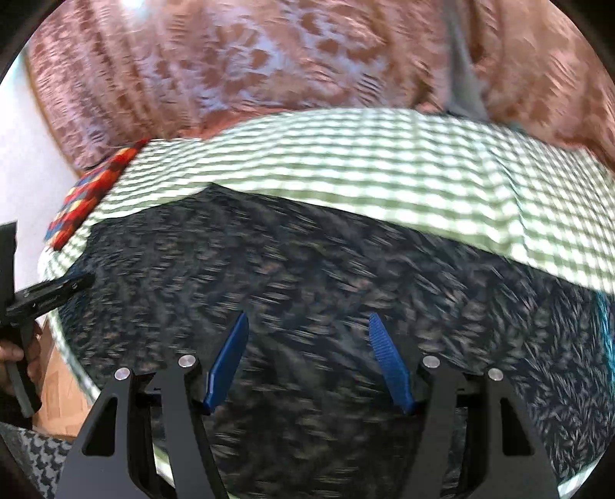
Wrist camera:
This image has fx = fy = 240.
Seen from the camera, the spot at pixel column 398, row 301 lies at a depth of 14.0 cm.
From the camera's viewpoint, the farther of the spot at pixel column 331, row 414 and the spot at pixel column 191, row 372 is the spot at pixel column 331, row 414.
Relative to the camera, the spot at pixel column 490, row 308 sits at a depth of 11.9 cm.
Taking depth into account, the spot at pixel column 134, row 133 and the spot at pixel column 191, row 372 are 83.8 cm apart.
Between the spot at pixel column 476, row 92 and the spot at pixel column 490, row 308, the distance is 33.7 cm.
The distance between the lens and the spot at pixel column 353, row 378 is 11.8 cm.
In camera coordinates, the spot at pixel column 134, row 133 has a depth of 54.1 cm.
